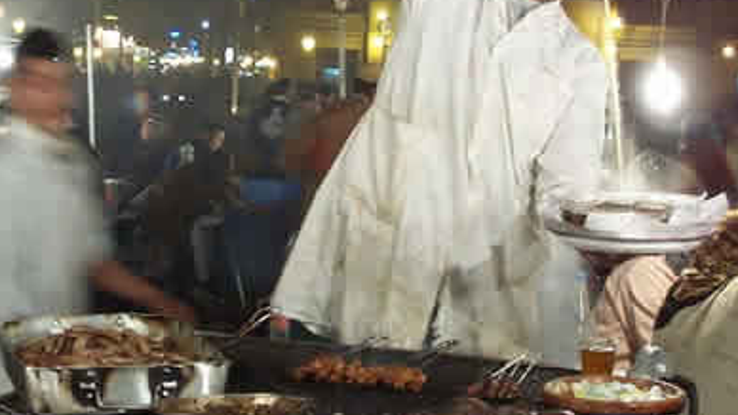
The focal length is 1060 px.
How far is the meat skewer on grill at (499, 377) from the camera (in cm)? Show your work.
Edges: (470, 396), (534, 360)
Actual span ≈ 22.1 cm
Span in pixels = √((534 − 470)² + (396 − 360)²) = 73 px
Distance from the camera = focal length × actual span ÷ span in pixels = 1060 × 22.1 ÷ 73 = 320.9 cm
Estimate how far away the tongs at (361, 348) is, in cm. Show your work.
Edges: (342, 347), (384, 344)
Actual span ≈ 14.4 cm
Span in pixels = √((384 − 342)² + (347 − 344)²) = 42 px
Distance from the camera = focal length × actual span ÷ span in pixels = 1060 × 14.4 ÷ 42 = 363.4 cm
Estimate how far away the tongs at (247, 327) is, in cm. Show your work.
Edges: (221, 351), (271, 312)
Actual span ≈ 22.9 cm
Span in pixels = √((271 − 221)² + (351 − 312)²) = 63 px
Distance from the camera = focal length × actual span ÷ span in pixels = 1060 × 22.9 ÷ 63 = 385.3 cm
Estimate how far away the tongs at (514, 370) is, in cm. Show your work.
Edges: (493, 382), (531, 356)
Actual span ≈ 15.0 cm
Span in pixels = √((531 − 493)² + (382 − 356)²) = 46 px
Distance from the camera = focal length × actual span ÷ span in pixels = 1060 × 15.0 ÷ 46 = 345.7 cm
